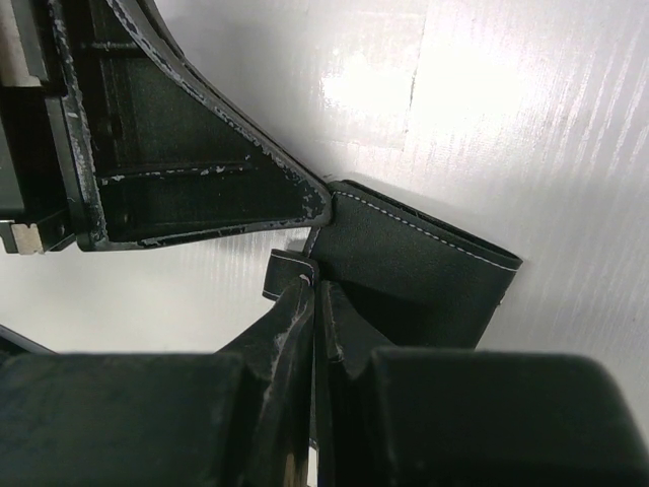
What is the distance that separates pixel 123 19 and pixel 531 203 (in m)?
0.143

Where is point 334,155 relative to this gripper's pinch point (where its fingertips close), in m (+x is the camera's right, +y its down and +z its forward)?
(0.008, -0.054, 0.017)

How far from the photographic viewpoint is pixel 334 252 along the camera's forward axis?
0.158 meters

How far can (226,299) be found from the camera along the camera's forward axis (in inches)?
7.92

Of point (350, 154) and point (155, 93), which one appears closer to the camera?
point (155, 93)

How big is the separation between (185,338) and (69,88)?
0.143 metres

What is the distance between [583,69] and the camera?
12.8 cm

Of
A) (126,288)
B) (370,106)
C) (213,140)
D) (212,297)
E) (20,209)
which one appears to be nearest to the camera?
(20,209)

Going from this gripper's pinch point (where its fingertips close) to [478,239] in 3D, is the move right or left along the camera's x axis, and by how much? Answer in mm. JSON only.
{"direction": "right", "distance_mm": 60}

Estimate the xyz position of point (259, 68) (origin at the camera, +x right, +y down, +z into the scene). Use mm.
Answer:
(-28, -76, 174)

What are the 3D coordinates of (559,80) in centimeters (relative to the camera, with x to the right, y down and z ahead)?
(7.9, -5.3, 13.1)

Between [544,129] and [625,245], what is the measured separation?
0.047m

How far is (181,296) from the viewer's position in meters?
0.213

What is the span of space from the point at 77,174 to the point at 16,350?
0.780 ft

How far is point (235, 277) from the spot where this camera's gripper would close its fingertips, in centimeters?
6.2

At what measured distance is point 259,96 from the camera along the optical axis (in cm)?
17.6

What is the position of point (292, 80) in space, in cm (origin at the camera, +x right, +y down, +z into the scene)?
(-1.2, -6.8, 16.9)

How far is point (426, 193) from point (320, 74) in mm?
65

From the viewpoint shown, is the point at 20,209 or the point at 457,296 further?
the point at 457,296

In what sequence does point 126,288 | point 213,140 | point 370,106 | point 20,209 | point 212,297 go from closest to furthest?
point 20,209 < point 213,140 < point 370,106 < point 212,297 < point 126,288

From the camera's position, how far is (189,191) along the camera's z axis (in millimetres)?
137

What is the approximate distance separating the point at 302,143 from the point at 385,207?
0.049 meters

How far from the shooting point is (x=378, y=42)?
0.500 ft

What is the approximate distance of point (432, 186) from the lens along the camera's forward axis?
153 mm

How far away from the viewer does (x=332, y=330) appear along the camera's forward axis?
0.311 ft

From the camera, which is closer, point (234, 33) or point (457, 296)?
point (457, 296)

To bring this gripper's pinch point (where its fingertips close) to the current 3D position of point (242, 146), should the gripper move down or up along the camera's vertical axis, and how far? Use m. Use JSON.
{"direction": "up", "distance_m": 0.051}
